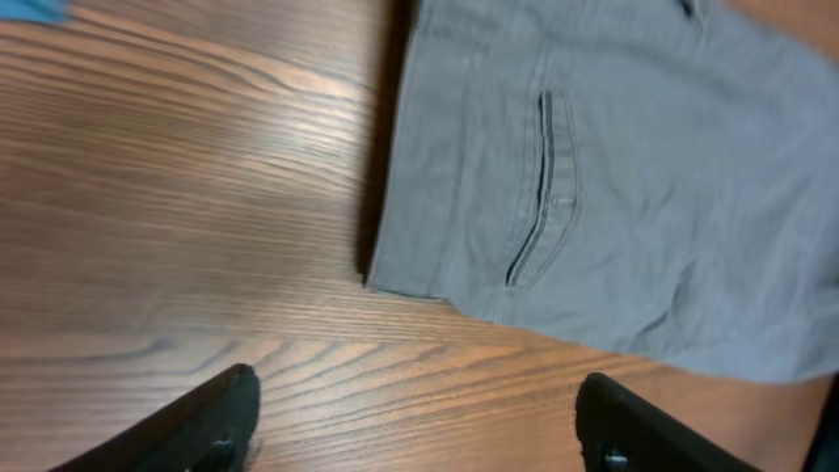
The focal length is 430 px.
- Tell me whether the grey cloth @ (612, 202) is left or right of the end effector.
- Right.
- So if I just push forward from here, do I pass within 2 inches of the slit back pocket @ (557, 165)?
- Nope.
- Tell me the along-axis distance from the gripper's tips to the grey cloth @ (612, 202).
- 9.5 inches.
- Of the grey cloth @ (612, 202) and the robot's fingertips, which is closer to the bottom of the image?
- The robot's fingertips.
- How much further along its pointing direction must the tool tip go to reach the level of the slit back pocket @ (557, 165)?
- 9.0 inches.
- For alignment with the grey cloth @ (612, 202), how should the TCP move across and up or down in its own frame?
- 5.9 inches to the right; 2.0 inches down.
